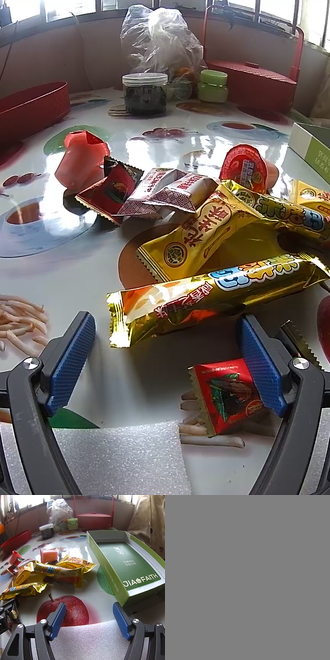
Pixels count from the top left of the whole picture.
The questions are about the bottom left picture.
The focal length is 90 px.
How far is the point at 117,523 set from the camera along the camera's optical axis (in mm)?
558

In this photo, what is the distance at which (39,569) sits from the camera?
0.521 feet

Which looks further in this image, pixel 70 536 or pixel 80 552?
pixel 70 536

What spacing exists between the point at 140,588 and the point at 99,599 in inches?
3.15

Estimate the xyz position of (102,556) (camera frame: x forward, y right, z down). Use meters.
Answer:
(0.153, 0.037, -0.039)

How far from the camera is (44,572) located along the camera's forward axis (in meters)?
0.155

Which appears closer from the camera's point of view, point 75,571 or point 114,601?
point 114,601

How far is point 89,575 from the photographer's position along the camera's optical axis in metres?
0.164

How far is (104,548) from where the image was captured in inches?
9.06

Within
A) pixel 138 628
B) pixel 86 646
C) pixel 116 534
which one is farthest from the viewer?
pixel 116 534

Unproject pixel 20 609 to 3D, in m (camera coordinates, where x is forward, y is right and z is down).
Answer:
(0.121, -0.118, 0.057)

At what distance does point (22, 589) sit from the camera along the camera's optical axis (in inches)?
4.90

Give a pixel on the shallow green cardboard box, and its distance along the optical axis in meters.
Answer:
[118, 584], 0.110 meters

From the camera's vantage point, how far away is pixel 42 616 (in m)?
0.114

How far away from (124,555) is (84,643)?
217 millimetres

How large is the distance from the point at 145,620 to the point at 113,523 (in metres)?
0.706

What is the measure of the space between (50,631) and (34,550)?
0.987 feet

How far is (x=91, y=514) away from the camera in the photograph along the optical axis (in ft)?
1.273

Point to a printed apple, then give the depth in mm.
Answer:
(67, 612), 117 mm
